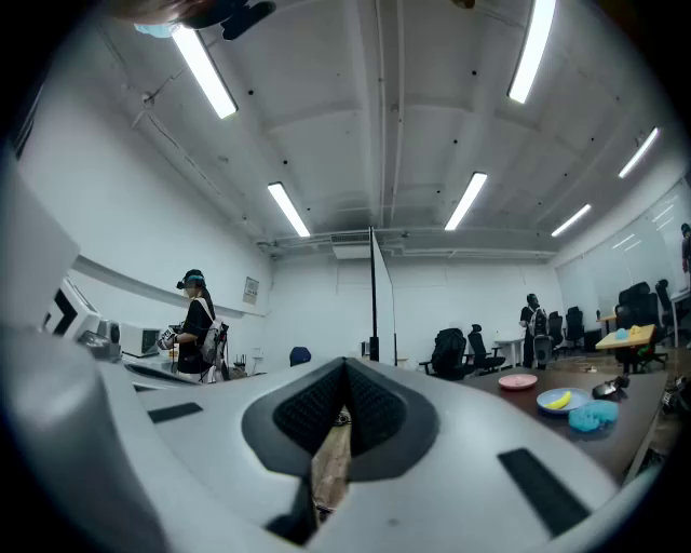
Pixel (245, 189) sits 246 centimeters from the camera.
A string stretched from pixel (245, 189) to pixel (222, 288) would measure 191 centimeters.
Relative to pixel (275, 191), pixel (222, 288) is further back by 70 centimeters.
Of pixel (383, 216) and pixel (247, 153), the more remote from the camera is pixel (383, 216).
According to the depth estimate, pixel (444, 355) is 216 centimeters from the camera.
